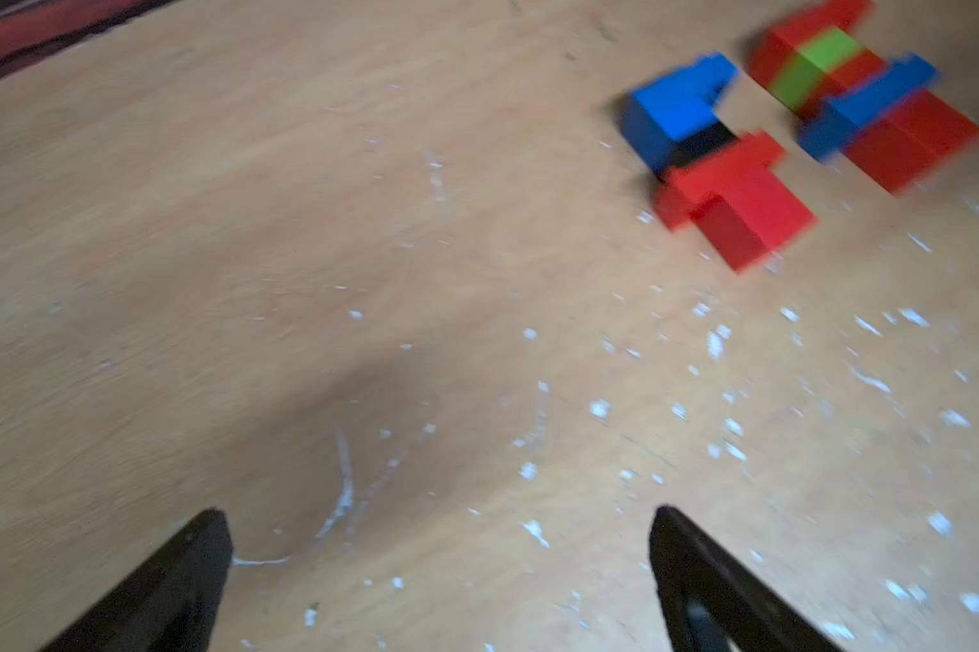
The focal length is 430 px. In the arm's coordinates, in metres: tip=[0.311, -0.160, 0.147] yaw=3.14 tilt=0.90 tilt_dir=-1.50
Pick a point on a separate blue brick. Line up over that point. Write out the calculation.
Separate blue brick: pixel (857, 110)
Spot straight below the gripper: (453, 507)
Error right in the picture ~ 0.238 m
Error up in the picture ~ 0.192 m
Picture right, in the arm's axes = (cos(yaw), sin(yaw)) = (cos(3.14), sin(3.14)) = (-1.000, 0.002)
Picture up, in the arm's axes = (-sin(yaw), cos(yaw)) = (-0.002, -1.000)
Move = error right * picture right + error up * picture up = 0.238 * (-1.000, 0.002) + 0.192 * (-0.002, -1.000) = (-0.238, -0.192) m
New position = tip + move = (0.311, -0.160) + (-0.238, -0.192) = (0.073, -0.352) m
Length of the move = sqrt((-0.238)**2 + (-0.192)**2) = 0.306 m
Lined up before moving (within 0.02 m)? 0.306 >= 0.02, so no
